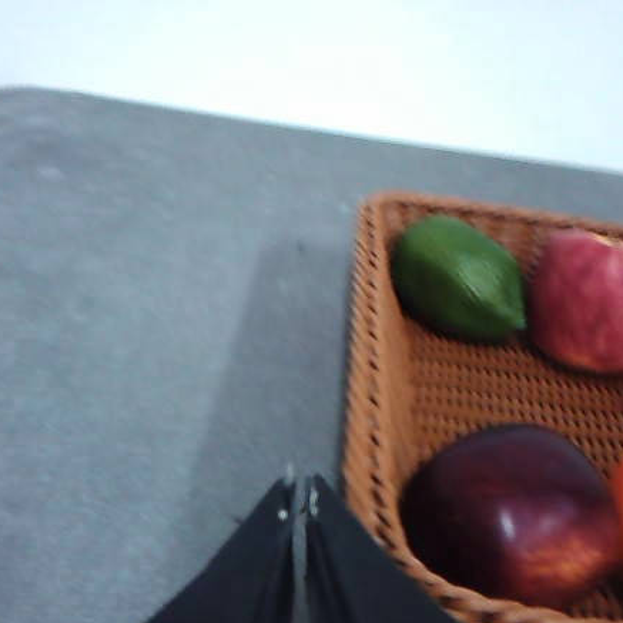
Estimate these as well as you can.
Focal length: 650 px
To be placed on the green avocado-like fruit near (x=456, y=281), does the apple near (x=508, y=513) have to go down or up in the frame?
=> up
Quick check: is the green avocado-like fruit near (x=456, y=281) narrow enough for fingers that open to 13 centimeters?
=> yes
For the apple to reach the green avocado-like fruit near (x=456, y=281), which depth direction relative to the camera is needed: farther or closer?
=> farther
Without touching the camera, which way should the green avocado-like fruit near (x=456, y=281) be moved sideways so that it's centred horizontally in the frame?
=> left
